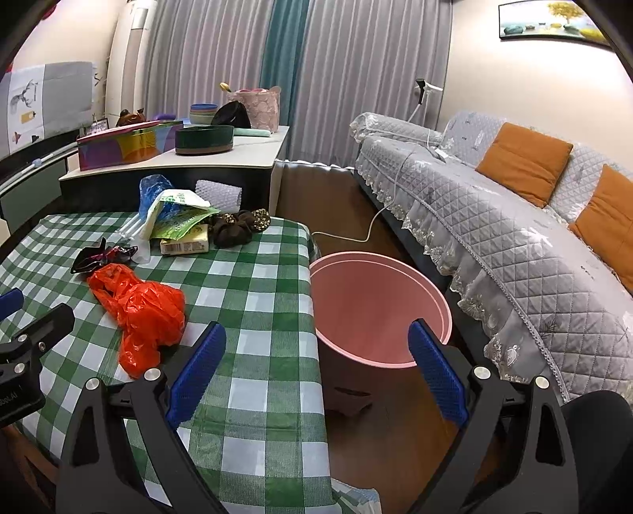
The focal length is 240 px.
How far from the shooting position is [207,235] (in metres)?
0.348

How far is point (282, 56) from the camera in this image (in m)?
1.546

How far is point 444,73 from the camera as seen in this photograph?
5.379 feet

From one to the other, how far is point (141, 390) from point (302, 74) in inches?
93.78

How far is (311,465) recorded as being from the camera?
0.136m

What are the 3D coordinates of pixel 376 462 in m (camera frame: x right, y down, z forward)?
(0.120, 0.407, 0.352)

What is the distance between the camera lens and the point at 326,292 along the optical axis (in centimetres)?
45.8

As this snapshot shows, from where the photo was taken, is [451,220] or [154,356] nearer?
[154,356]

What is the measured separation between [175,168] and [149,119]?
223.0cm

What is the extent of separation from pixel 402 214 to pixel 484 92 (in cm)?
146.0

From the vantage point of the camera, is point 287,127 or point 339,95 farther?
point 339,95

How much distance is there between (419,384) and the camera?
51.9 cm

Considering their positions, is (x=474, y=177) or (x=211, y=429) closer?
(x=211, y=429)

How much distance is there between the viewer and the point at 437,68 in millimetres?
1616

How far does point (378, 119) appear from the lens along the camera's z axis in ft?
5.013

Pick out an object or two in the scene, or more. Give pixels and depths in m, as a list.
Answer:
- grey quilted sofa (514,222): 0.419 m
- green checked tablecloth (261,277): 0.311 m
- pink bin (380,308): 0.496 m
- crumpled red plastic bag (143,312): 0.154 m
- dark scrunched cloth (237,227): 0.350 m
- yellowish box (186,243): 0.316 m

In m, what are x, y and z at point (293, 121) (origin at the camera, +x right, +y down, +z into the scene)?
(-0.208, -1.280, 1.979)

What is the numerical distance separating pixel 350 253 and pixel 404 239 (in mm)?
605
